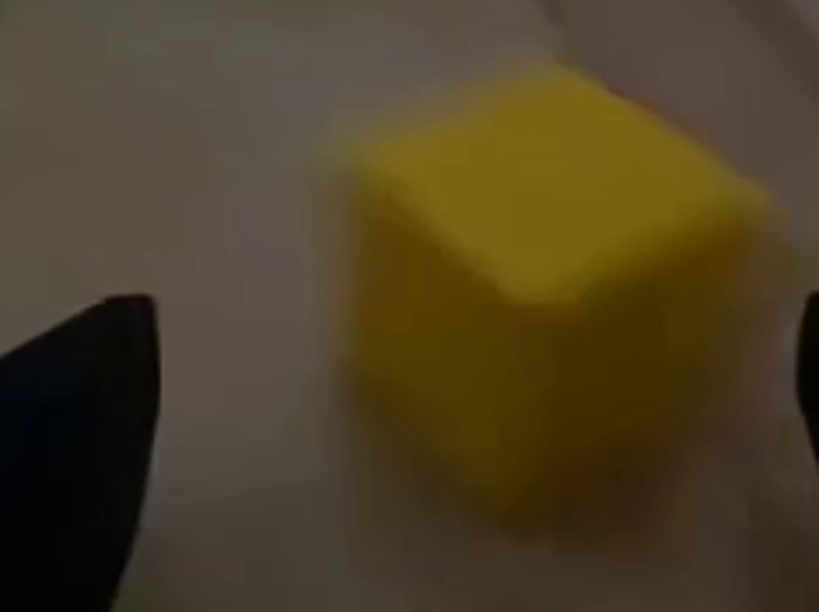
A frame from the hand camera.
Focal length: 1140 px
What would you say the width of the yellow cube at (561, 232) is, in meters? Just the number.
0.045
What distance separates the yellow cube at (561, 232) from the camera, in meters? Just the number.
0.103
